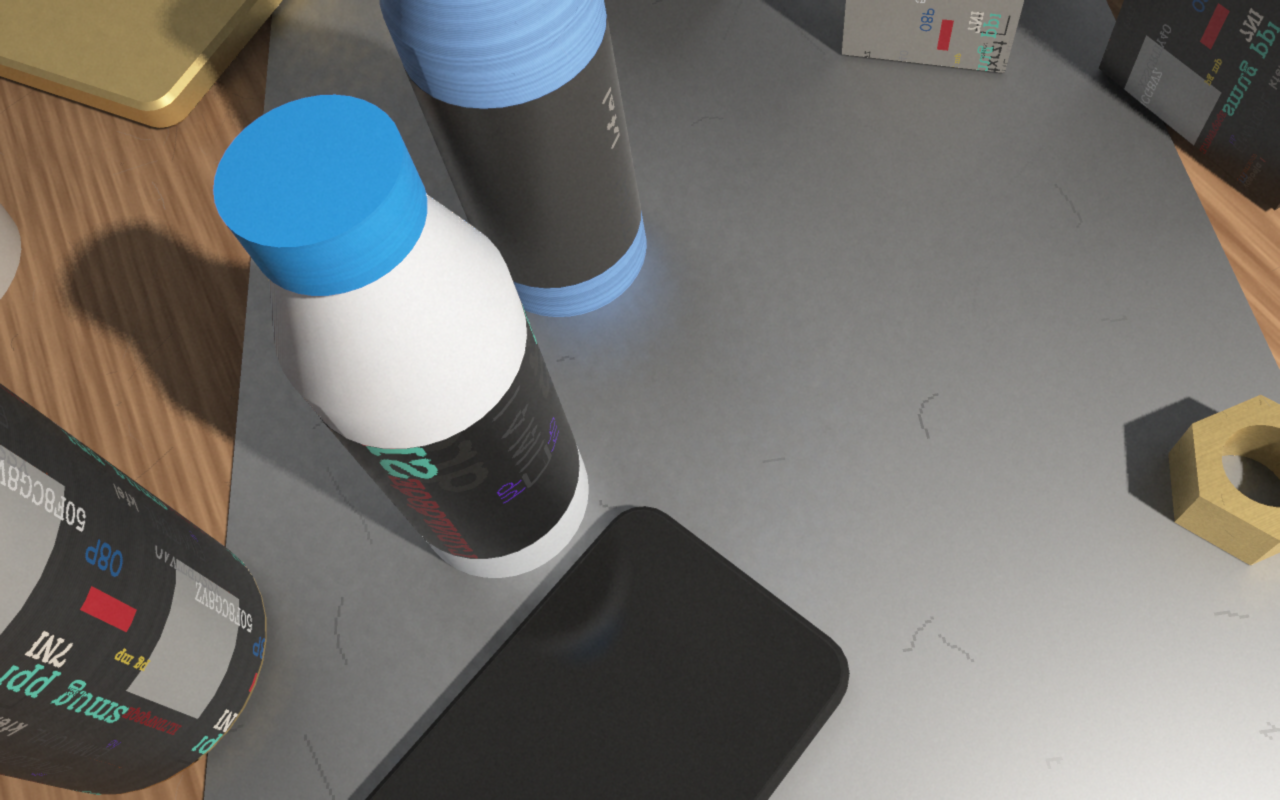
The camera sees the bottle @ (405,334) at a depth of 173 millimetres.
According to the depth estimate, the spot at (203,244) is 329 millimetres from the camera.
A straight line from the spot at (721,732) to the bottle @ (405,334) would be 119 millimetres long.
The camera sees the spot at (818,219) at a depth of 304 millimetres.
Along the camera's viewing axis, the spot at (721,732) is 232 millimetres out.
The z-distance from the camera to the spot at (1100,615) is 242 millimetres.
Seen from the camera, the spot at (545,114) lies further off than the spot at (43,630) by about 46 millimetres.
